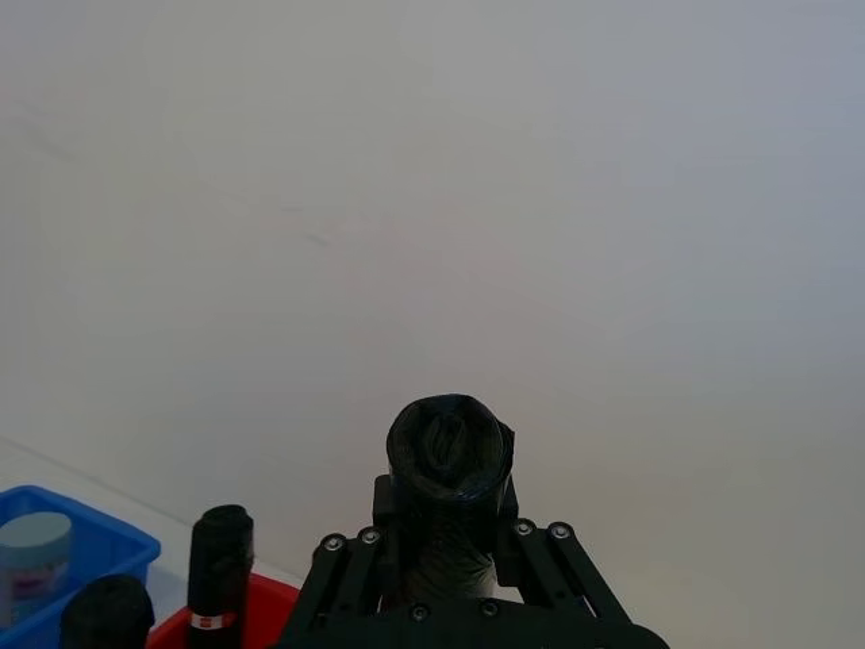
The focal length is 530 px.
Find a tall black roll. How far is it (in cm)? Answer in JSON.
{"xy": [449, 445], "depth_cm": 14.5}
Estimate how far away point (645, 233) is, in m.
0.385
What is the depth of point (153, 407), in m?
0.598
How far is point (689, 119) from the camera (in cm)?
36.6
